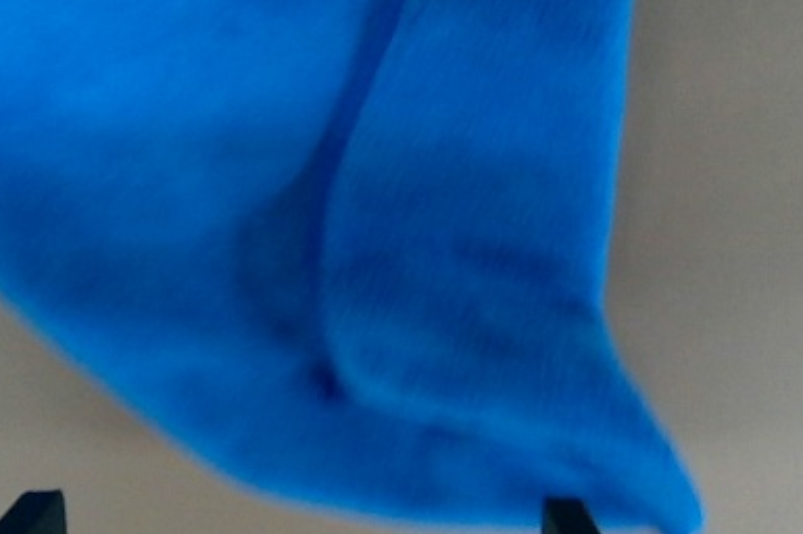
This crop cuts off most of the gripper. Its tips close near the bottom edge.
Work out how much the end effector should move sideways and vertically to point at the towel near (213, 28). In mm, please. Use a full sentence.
To line the gripper up with the towel, it should move 26 millimetres to the left and 102 millimetres up.
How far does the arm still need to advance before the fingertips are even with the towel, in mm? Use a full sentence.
The approach depth from the fingertips to the towel is about 49 millimetres.
